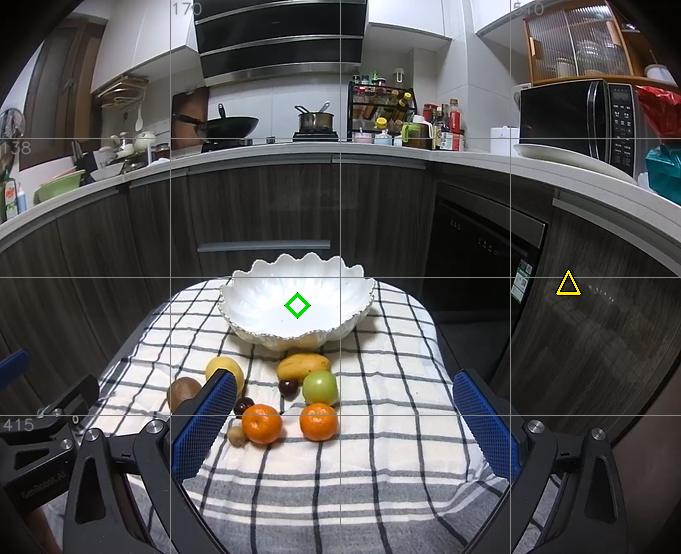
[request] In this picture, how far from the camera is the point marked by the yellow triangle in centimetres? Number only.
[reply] 32.4
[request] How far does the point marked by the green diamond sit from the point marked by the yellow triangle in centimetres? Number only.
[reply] 52.0
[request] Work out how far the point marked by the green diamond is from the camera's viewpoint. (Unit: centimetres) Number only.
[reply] 52.9
